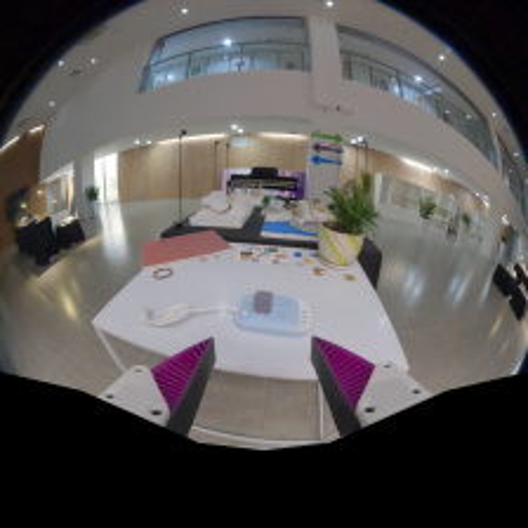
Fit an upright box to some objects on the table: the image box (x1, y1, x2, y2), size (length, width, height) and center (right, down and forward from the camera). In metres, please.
light blue power strip: [236, 295, 314, 337], [0.181, 0.099, 0.033], [0.026, 0.126, 0.483] m

